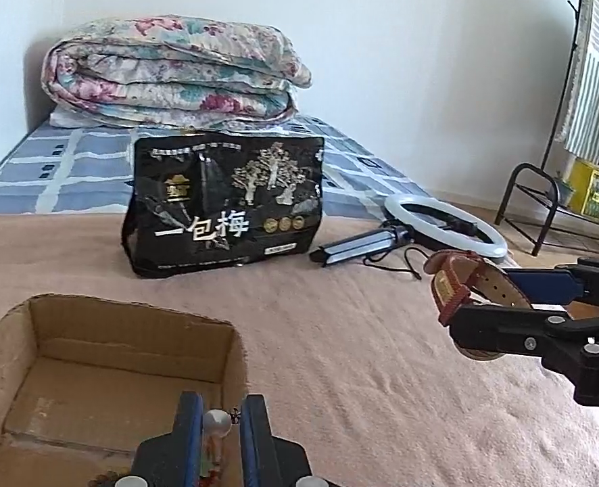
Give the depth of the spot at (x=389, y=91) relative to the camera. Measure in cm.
roughly 181.6 centimeters
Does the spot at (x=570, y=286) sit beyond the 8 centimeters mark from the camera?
yes
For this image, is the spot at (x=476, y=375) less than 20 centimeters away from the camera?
no
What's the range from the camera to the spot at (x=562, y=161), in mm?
roughly 1975 millimeters
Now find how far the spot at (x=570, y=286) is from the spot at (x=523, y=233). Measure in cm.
roughly 205.6 centimeters
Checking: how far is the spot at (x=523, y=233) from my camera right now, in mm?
roughly 1966 millimeters
